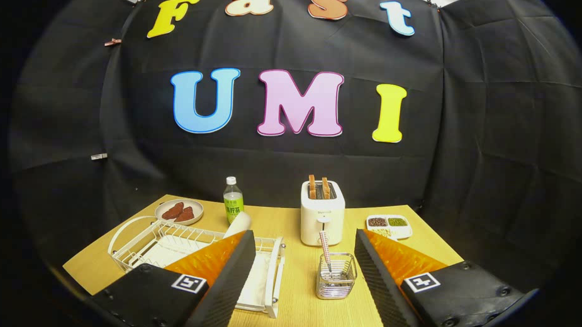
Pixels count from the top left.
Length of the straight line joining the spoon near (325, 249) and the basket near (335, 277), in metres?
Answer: 0.109m
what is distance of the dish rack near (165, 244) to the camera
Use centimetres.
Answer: 49.6cm
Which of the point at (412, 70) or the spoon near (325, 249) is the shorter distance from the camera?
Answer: The spoon near (325, 249)
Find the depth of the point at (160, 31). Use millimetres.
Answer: 675mm
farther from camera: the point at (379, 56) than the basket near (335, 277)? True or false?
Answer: True
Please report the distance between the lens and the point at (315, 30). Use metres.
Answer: 0.721m
